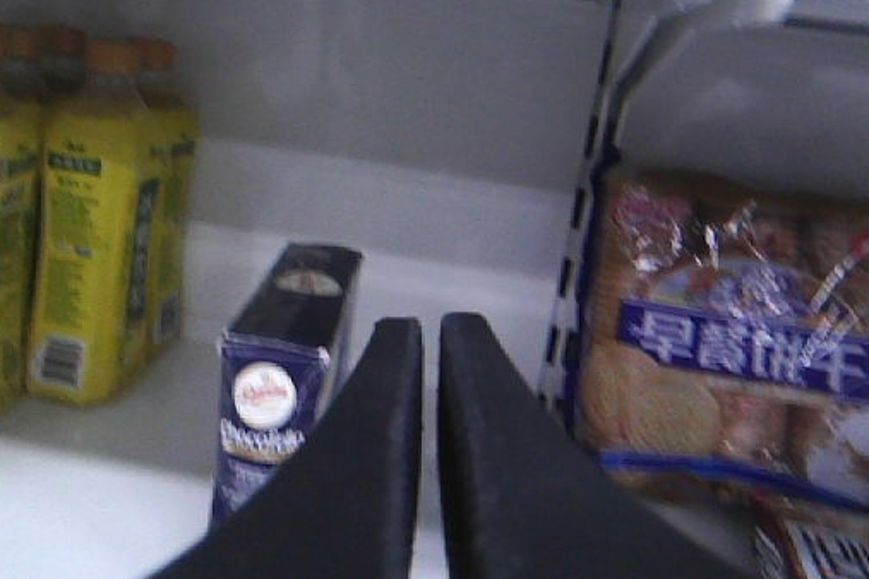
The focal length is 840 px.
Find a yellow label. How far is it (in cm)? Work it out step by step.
Pixel: (101, 168)
Edge pixels: (86, 402), (105, 117)
Size in the image = √((105 - 86)² + (402 - 117)²) = 286 px
Physical size ≈ 16.8 cm
Distance = focal length · physical size / size in the image = 840 · 16.8 / 286 = 49.3 cm
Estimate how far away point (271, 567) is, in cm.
6.1
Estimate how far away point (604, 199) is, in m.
0.507
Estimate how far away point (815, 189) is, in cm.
51.6
